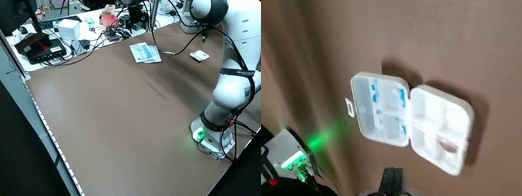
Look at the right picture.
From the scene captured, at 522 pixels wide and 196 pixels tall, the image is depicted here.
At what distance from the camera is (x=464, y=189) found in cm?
29.7

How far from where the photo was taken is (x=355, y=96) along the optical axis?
30.3 cm

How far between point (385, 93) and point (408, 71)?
0.04 metres

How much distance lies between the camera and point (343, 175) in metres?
0.66

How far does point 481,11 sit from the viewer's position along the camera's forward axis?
6.70 inches

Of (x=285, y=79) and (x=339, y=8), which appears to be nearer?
(x=339, y=8)

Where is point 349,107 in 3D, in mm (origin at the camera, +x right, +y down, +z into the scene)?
(-77, 19, 413)

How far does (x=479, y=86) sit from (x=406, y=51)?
0.09 metres

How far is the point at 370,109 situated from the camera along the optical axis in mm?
305

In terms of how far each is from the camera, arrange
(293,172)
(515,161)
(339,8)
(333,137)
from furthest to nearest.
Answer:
(293,172) → (333,137) → (339,8) → (515,161)

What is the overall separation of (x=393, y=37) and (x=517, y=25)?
13.2cm

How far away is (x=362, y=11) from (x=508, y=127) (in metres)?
0.21

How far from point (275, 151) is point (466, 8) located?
0.79 metres

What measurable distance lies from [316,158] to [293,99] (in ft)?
0.88

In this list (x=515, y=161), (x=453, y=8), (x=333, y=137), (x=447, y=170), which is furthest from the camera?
(x=333, y=137)

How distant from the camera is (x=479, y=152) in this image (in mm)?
245

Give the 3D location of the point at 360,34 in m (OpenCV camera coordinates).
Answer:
(-0.040, -0.082, 0.289)

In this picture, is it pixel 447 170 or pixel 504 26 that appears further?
pixel 447 170

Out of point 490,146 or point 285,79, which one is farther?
point 285,79

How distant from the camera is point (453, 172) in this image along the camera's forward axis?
264mm

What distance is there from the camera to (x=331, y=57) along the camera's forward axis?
0.37 metres

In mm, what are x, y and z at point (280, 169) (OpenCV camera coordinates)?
(-379, 244, 767)

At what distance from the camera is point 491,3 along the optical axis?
0.533ft
